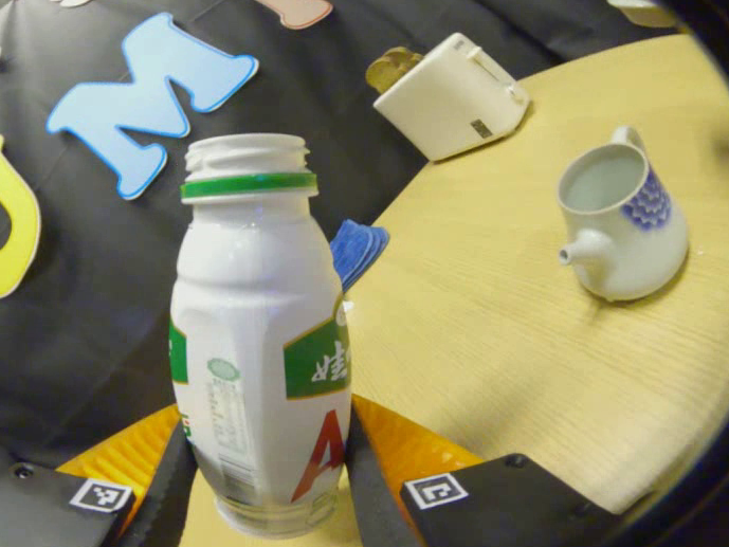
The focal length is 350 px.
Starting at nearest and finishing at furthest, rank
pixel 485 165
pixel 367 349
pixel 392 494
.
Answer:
pixel 392 494
pixel 367 349
pixel 485 165

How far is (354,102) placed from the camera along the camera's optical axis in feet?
1.927

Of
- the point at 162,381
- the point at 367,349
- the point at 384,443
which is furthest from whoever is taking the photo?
the point at 162,381

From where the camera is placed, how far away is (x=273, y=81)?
0.531 meters

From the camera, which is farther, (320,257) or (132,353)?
(132,353)

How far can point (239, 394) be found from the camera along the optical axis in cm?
8.2

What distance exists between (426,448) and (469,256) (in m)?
0.265

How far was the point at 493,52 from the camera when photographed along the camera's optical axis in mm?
472

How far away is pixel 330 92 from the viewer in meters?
0.569

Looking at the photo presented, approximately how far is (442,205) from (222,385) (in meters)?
0.449

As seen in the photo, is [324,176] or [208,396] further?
[324,176]

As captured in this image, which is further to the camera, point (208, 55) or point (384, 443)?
point (208, 55)

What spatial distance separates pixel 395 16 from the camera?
0.545 m

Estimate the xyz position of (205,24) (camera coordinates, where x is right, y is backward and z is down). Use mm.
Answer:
(-274, -458, -586)

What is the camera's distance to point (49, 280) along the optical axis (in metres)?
0.466

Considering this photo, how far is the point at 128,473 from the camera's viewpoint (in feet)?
0.212

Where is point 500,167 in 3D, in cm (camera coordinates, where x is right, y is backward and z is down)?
(19.6, -41.7, -15.4)

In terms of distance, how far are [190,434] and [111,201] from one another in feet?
1.985

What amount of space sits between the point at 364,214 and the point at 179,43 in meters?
0.553

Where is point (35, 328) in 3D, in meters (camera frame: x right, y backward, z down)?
(-0.696, -0.467, 0.158)

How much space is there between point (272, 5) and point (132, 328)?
83.9cm

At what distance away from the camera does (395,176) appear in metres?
0.647

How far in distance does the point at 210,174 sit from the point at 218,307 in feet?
0.133
